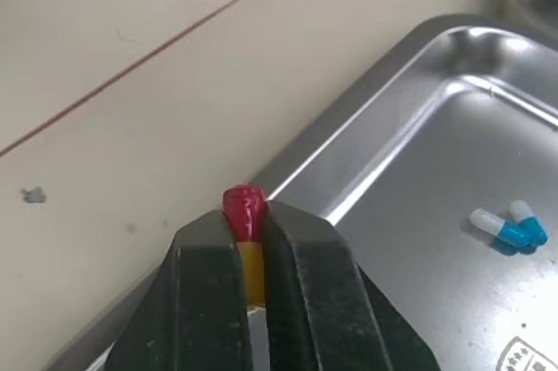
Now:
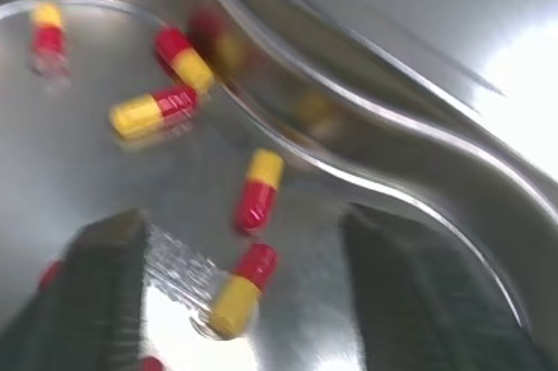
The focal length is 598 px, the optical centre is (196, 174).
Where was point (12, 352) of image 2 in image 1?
on the gripper
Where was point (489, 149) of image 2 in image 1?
out of view
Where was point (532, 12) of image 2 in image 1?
out of view
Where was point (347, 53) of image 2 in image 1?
out of view
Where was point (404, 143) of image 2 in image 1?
out of view
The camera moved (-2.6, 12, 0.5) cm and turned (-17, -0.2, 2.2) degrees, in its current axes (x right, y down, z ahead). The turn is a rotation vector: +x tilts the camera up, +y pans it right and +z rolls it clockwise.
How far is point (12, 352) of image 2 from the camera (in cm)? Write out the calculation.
In image 1: it moves with the camera, so can't triangulate
Depth ≈ 6.7 cm
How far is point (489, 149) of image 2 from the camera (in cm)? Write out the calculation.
In image 1: out of view, so can't triangulate
Depth ≈ 12.5 cm
